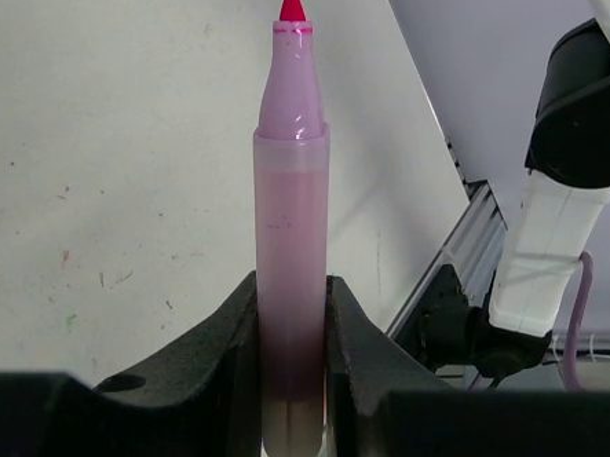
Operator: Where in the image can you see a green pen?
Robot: There isn't a green pen in this view.
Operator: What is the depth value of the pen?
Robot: 10.3 centimetres
